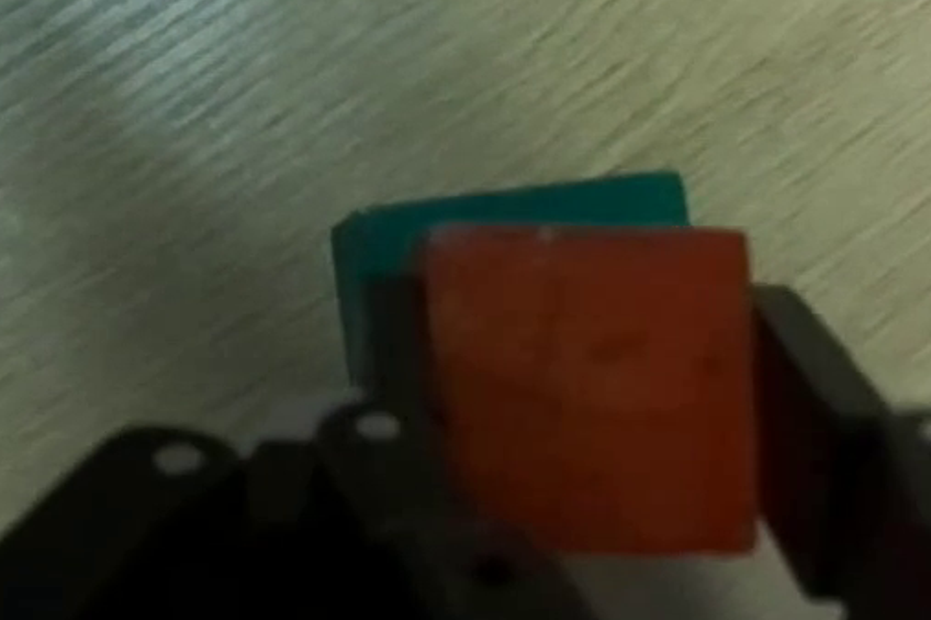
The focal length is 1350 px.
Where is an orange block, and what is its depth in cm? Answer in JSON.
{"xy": [586, 316], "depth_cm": 15.6}
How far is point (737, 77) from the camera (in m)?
0.26
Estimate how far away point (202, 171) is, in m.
0.25
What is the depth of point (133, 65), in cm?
25.4
